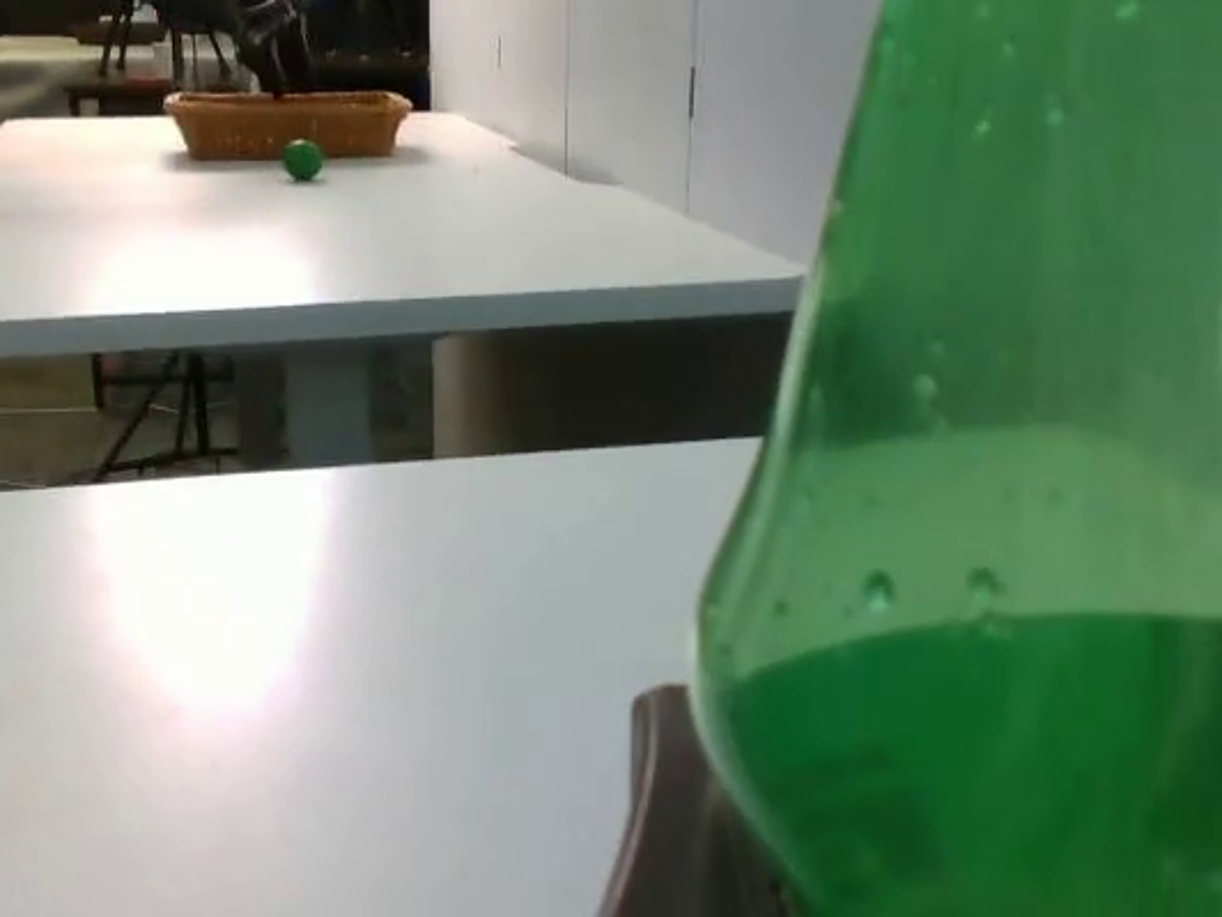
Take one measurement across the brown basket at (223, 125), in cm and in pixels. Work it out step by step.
True size ≈ 25.9 cm
Edge pixels: (180, 126), (398, 126)
Size in the image = 398 - 180 = 218 px
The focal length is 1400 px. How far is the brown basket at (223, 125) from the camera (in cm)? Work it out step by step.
Distance = focal length · true size / size in the image = 1400 · 25.9 / 218 = 166.3 cm
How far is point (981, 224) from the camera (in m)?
0.077
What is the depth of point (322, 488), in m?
0.609
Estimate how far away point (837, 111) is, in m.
0.948
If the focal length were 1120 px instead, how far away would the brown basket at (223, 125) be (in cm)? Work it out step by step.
Distance = focal length · true size / size in the image = 1120 · 25.9 / 218 = 133.1 cm
